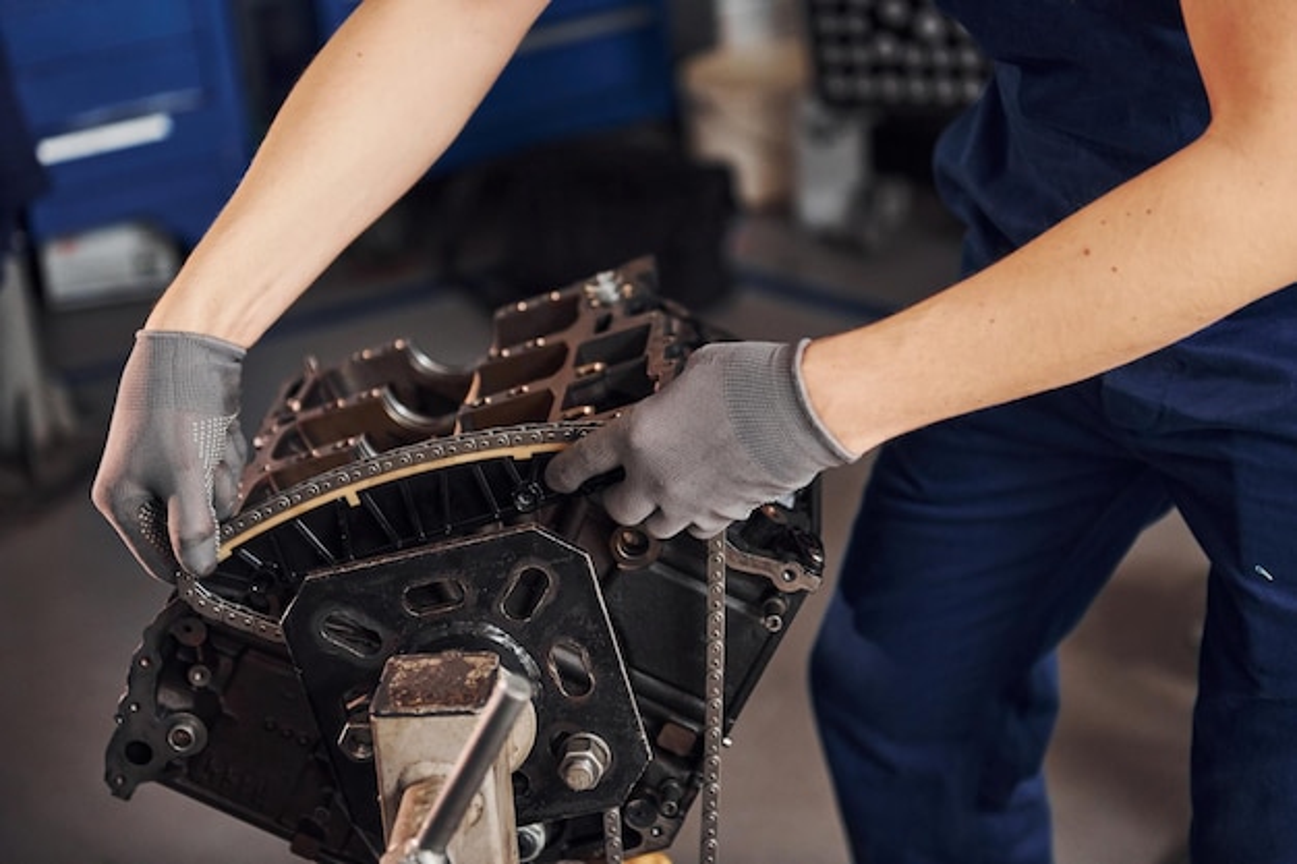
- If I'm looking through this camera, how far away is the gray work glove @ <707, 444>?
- 1.62 m from the camera.
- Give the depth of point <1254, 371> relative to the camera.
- I'd say 1.70 m.
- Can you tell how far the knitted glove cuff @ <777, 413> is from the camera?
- That's 1.61 m.
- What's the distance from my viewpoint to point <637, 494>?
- Point <637, 494> sits about 1.63 m away.
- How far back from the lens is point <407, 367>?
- I'd estimate 1.95 m.
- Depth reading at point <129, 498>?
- About 1.72 m from the camera.
